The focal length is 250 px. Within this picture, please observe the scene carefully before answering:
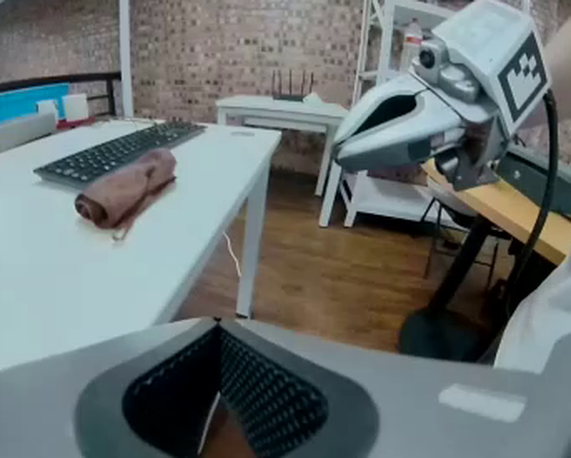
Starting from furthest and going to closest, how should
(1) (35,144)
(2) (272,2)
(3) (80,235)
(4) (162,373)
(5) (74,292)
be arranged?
(2) (272,2), (1) (35,144), (3) (80,235), (5) (74,292), (4) (162,373)

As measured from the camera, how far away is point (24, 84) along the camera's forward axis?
84.5 centimetres

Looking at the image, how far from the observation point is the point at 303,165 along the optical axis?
2186 mm

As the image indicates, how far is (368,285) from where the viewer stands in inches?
48.10

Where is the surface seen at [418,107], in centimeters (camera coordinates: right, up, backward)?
(11.9, 9.9, -19.9)

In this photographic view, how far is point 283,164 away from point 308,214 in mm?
702

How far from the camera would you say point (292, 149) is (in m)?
2.128

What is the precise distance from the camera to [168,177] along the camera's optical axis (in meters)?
0.298

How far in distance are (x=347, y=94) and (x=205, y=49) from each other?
51.59 inches

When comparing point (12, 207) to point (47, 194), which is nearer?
point (12, 207)

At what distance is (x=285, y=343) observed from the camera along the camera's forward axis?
0.091 m

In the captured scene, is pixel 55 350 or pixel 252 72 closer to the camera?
pixel 55 350

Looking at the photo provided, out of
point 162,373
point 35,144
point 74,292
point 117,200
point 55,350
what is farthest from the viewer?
point 35,144

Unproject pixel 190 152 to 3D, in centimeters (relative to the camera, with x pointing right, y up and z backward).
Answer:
(-17.3, 14.3, -42.8)

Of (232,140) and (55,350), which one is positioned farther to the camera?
(232,140)

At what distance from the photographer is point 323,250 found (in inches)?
54.76

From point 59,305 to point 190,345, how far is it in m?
0.117

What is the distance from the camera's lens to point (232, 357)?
0.318 ft

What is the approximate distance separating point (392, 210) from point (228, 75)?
170.6 centimetres

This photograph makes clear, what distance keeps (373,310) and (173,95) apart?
2.378m

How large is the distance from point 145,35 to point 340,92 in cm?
197.0

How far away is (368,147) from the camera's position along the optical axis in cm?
20.6

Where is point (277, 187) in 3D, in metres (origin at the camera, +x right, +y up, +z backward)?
(-0.060, 0.331, -2.005)
